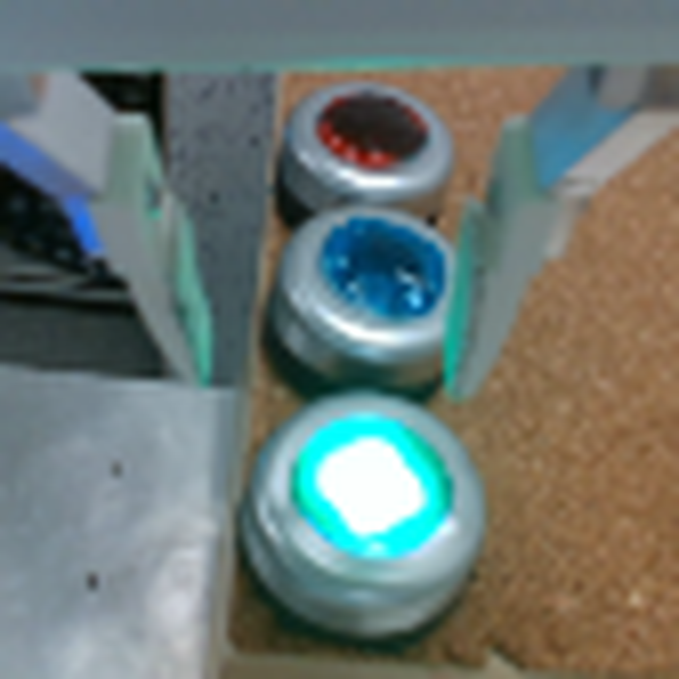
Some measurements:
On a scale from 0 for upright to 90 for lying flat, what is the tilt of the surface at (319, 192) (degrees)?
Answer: 10°.
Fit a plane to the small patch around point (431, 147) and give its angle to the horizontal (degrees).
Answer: 12°.
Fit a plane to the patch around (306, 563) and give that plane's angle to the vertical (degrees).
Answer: 53°.
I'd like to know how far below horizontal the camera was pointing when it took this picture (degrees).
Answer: 50°.
